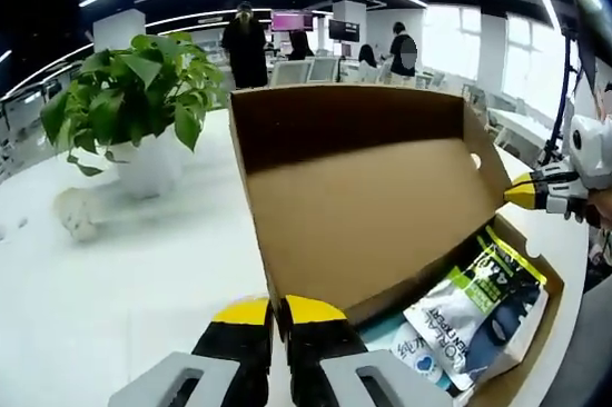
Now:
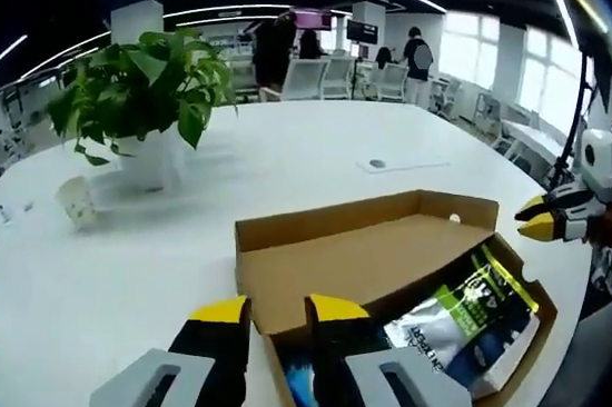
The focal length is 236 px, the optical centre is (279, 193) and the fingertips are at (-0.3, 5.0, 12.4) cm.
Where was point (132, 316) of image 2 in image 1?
[142, 327]
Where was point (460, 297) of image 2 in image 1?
[471, 276]
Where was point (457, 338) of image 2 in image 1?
[475, 315]
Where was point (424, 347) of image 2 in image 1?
[444, 327]
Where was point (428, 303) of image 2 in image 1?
[443, 284]
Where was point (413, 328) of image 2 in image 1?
[431, 310]
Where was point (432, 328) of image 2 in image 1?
[449, 308]
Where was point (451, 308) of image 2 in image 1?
[465, 287]
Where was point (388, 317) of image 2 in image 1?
[407, 302]
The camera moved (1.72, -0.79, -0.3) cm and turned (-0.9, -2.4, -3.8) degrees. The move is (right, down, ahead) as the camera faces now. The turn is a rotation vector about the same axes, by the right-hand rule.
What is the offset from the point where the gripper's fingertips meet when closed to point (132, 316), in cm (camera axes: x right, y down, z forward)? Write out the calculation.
In image 1: (142, 327)
Lens distortion: too large to triangulate
Depth ≈ 21.5 cm
Right of the camera ≈ -17.7 cm
Down from the camera ≈ 14.9 cm
From the fingertips = (right, down, depth) - fingertips = (-17.7, 14.9, 21.5) - (-0.3, 5.0, 12.4) = (-17.4, 9.9, 9.1) cm
Would closing now pinch that exact spot? no
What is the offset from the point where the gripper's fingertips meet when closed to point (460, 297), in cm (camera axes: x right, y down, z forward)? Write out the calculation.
In image 1: (471, 276)
Lens distortion: too large to triangulate
Depth ≈ 16.6 cm
Right of the camera ≈ 18.0 cm
Down from the camera ≈ 10.4 cm
From the fingertips = (right, down, depth) - fingertips = (18.0, 10.4, 16.6) - (-0.3, 5.0, 12.4) = (18.3, 5.4, 4.2) cm
Would closing now pinch that exact spot? no
